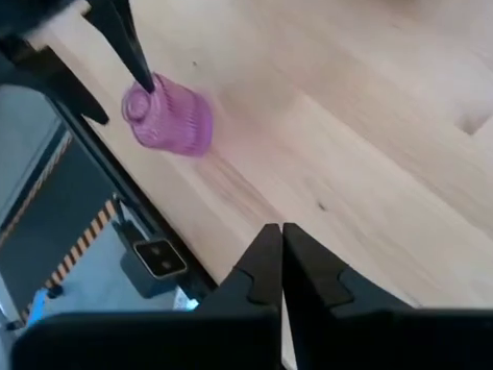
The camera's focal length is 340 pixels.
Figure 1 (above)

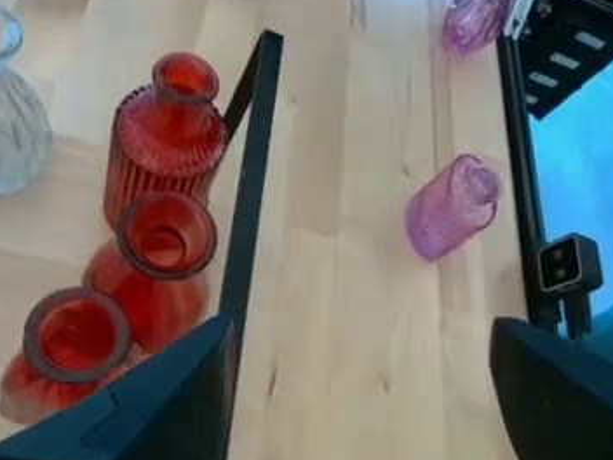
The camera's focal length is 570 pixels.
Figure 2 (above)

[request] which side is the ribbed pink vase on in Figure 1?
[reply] Left.
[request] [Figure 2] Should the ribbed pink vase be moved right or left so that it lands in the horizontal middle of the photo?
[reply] Left.
